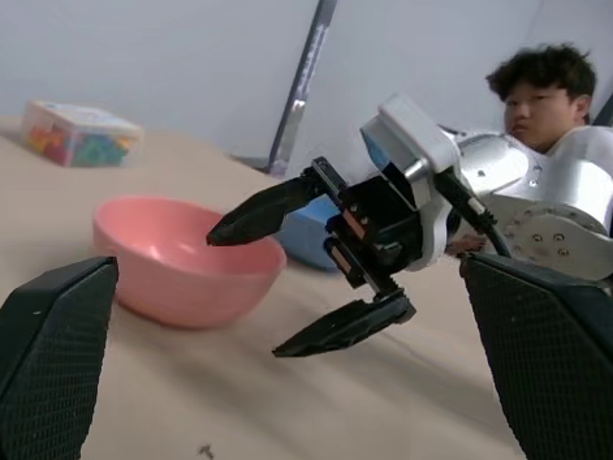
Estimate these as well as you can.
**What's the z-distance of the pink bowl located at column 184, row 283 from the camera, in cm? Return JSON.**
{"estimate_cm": 28.9}

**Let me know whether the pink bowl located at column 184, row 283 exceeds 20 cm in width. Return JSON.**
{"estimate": false}

